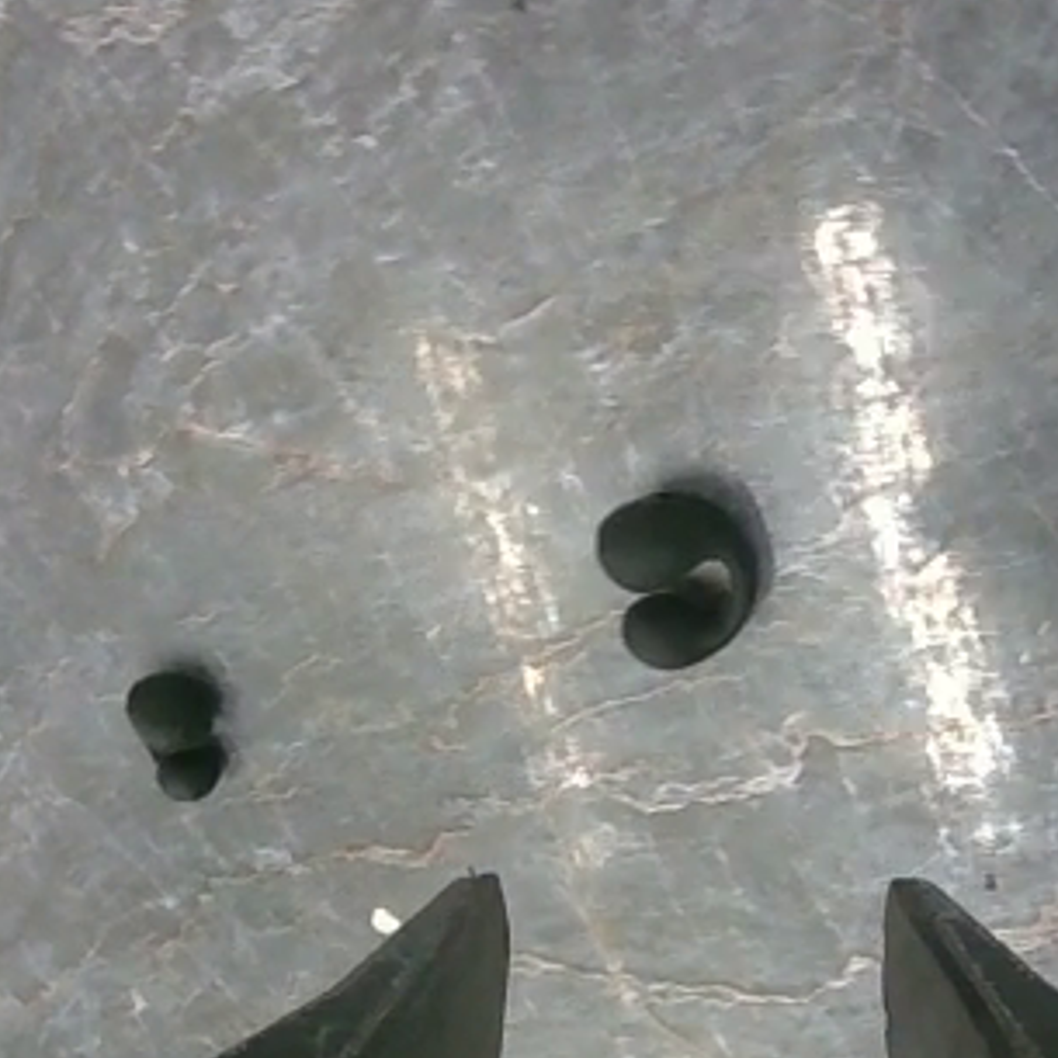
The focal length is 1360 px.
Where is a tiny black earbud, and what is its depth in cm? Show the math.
Pixel: (674, 546)
Opposite edges: (657, 493), (711, 654)
Apparent size = √((711 - 657)² + (654 - 493)²) = 170 px
Actual size ≈ 2.5 cm
Distance = focal length × actual size / apparent size = 1360 × 2.5 / 170 = 20.0 cm
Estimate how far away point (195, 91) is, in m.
0.21
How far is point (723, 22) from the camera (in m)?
0.17
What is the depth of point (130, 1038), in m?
0.34
